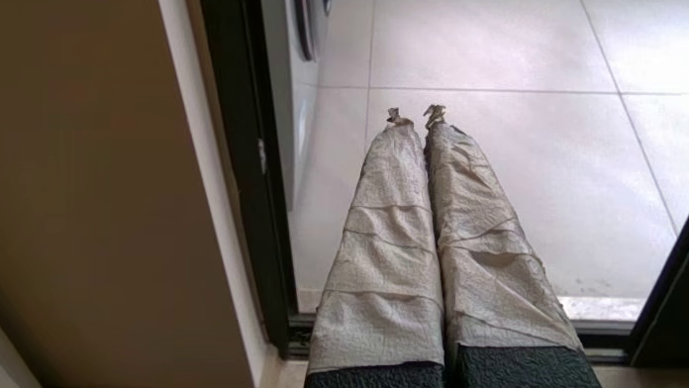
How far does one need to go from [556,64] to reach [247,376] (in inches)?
48.49

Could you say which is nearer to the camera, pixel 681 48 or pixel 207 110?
pixel 207 110

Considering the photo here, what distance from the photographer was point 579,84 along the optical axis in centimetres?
173.6

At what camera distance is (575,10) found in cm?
194.0

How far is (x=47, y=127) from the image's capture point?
73.9 centimetres

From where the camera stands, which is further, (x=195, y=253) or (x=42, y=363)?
(x=42, y=363)

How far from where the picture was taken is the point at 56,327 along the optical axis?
1121mm

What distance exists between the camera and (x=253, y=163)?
87.2 centimetres

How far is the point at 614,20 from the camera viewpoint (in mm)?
1906

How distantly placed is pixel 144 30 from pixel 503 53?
1407mm

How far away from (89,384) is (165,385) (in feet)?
0.588

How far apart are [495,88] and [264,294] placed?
944 millimetres

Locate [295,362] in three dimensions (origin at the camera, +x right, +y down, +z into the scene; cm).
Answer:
(-9.7, 33.6, 128.9)

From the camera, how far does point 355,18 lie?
1956mm

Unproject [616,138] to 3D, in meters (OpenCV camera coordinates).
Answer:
(0.688, -0.142, 1.594)

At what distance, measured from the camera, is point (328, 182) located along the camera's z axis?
1500 millimetres

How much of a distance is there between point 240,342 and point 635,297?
2.641 feet

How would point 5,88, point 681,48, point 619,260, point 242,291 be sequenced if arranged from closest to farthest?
point 5,88
point 242,291
point 619,260
point 681,48

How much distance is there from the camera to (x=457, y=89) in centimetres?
173.1

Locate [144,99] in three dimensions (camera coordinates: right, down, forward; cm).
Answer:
(-20.9, -9.9, 67.5)

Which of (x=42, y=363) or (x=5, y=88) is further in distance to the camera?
(x=42, y=363)

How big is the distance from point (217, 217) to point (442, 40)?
1241 millimetres

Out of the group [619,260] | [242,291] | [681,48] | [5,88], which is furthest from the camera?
[681,48]
